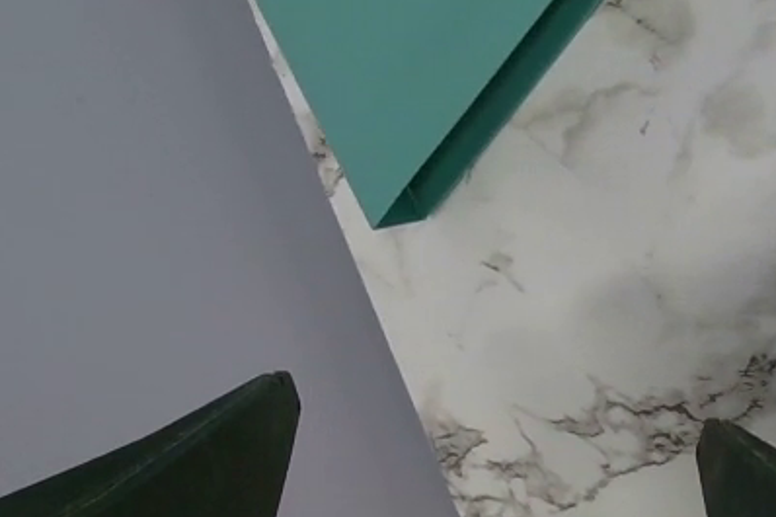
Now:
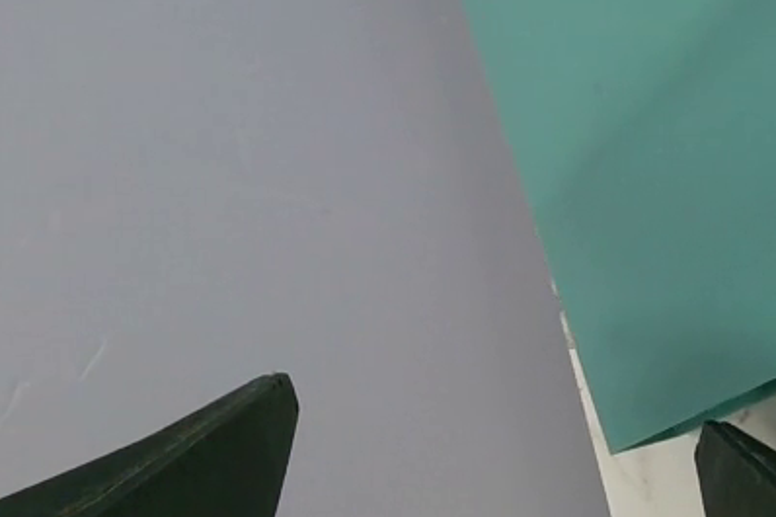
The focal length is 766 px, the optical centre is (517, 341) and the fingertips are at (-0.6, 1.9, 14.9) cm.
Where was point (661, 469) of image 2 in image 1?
[418, 258]
